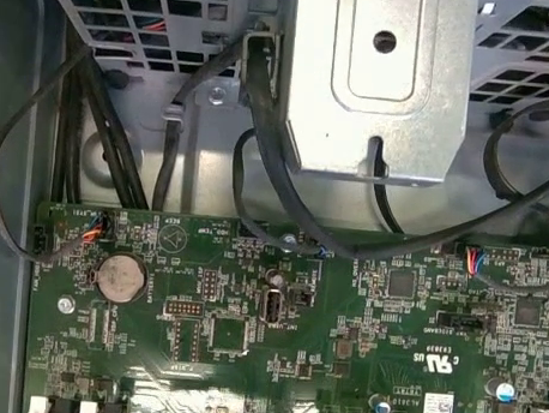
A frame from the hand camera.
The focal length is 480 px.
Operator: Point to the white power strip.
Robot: white power strip not visible
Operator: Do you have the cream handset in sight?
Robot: no
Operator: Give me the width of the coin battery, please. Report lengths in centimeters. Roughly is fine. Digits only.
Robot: 2
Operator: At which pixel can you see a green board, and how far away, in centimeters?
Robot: (231, 328), 21 cm
